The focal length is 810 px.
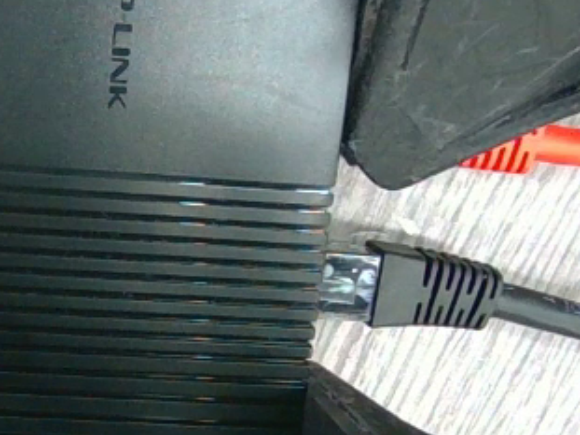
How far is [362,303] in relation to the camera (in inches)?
5.61

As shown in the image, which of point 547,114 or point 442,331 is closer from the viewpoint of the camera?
point 547,114

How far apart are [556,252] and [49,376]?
100mm

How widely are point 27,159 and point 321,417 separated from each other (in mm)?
57

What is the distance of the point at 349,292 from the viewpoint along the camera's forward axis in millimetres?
142

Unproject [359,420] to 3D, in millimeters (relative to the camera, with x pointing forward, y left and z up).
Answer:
(111, -9, -27)

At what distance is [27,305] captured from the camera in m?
0.114

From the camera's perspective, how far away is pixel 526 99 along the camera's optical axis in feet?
0.393

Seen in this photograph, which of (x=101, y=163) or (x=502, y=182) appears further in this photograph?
(x=502, y=182)

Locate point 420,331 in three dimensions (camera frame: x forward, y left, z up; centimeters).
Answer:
(16.3, -2.4, -2.2)

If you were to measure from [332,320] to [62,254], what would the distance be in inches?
2.42

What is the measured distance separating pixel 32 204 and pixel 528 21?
0.226 feet

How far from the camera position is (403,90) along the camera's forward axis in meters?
0.119

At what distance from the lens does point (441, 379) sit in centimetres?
16.6

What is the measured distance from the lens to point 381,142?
0.127 m

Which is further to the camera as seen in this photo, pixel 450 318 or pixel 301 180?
pixel 450 318

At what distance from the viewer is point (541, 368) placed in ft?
0.563

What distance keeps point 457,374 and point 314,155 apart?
2.63 inches

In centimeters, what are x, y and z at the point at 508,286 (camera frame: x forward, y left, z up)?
(16.0, -3.9, -1.3)

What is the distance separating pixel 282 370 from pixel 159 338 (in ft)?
0.066

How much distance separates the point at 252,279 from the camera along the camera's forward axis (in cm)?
12.2
